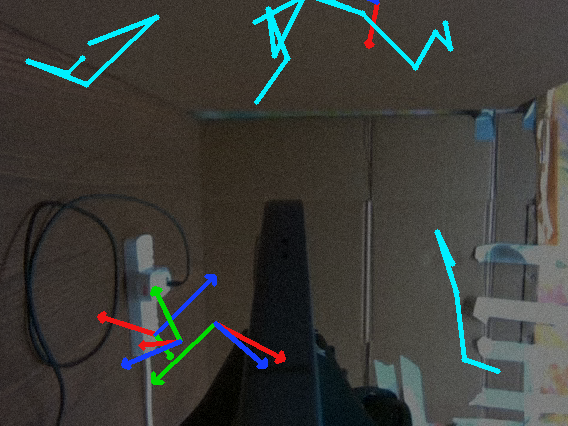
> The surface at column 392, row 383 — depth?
100.1 cm
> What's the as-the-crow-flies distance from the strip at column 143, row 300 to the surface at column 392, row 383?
70.6 cm
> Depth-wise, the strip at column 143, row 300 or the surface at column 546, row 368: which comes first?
the strip at column 143, row 300
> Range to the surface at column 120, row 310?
61.6 cm
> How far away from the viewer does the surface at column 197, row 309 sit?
96.9 cm
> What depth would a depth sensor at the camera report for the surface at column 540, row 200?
93.8 cm
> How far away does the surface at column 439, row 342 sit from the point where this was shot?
98.2 cm
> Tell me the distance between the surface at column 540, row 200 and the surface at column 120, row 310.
97.2 cm
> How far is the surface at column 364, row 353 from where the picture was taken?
100.3 cm
